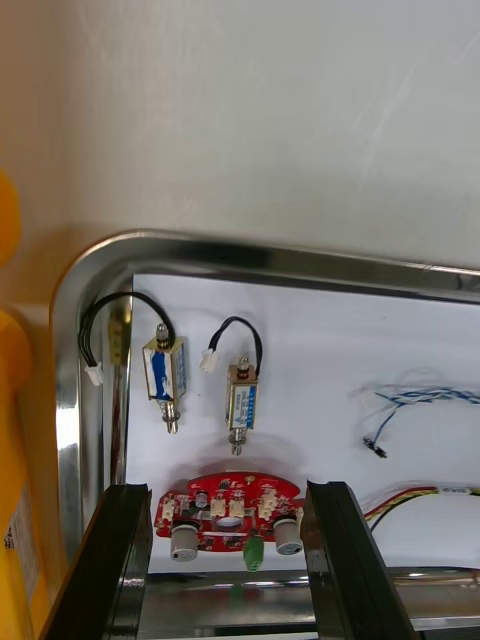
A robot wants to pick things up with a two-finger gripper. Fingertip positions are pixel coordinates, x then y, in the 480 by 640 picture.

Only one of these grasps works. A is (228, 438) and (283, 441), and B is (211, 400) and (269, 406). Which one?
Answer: B

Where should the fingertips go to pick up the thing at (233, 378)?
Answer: [[205, 403], [274, 404]]

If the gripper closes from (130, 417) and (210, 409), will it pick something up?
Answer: Yes

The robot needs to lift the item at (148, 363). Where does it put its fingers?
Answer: [[133, 378], [197, 371]]

